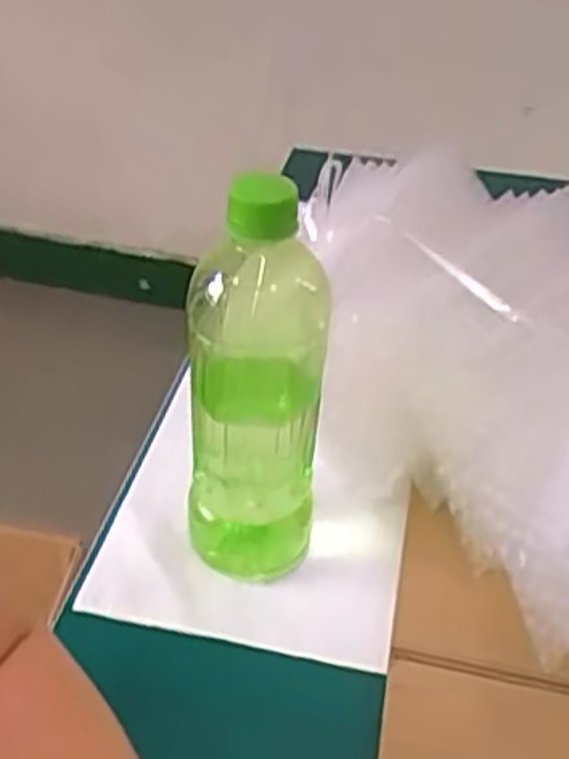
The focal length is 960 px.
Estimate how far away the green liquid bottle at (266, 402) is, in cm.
47.3
